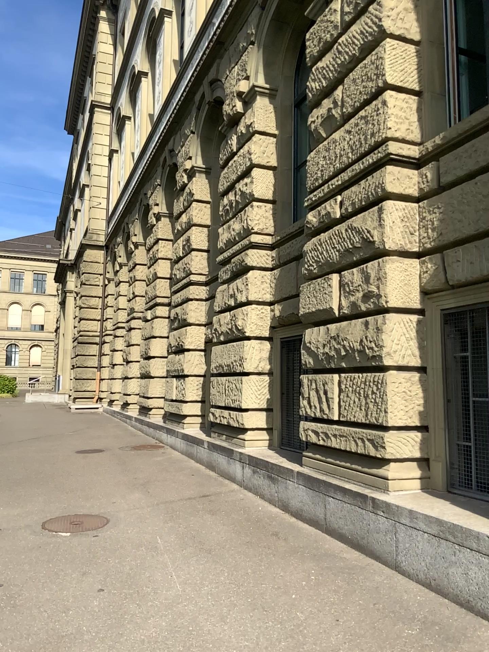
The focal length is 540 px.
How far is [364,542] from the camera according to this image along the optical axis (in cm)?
441

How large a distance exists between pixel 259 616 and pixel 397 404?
2115 mm

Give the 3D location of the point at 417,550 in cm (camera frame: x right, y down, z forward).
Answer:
(125, 166, 392)

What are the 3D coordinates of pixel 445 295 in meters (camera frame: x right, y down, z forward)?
(1.70, -0.20, 4.58)

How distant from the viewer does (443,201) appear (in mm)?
4543

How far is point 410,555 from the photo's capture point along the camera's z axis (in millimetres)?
3973

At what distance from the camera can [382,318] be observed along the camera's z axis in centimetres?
486

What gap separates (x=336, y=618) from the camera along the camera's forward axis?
3.49 metres

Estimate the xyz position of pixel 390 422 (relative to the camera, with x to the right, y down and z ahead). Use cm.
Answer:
(127, 90, 473)

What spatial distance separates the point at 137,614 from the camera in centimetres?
343

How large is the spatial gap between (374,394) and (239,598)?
6.71ft

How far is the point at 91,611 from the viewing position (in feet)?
11.2

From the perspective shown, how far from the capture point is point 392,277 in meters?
4.87

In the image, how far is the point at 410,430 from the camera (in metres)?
4.67
